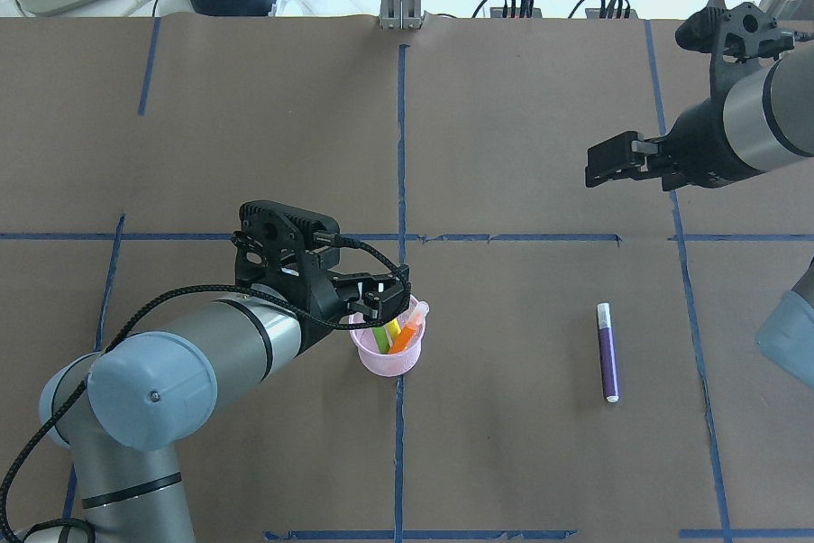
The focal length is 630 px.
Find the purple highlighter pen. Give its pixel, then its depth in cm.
(609, 360), 82.7 cm
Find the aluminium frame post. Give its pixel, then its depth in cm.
(400, 8), 99.3 cm
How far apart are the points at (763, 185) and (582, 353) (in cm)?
39.1
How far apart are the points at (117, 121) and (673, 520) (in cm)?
96.7
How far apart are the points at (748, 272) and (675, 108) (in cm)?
28.5
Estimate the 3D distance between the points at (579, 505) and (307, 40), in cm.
81.5
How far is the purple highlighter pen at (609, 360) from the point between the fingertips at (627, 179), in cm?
26.3
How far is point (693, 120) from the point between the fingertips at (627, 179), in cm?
15.0
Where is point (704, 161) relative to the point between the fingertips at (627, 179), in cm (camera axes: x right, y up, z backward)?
1.1, -1.7, 15.0
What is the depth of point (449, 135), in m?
0.96
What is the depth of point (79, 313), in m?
0.85
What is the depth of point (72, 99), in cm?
97.6
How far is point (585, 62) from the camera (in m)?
1.02
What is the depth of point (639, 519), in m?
0.77
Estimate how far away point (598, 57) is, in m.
1.02
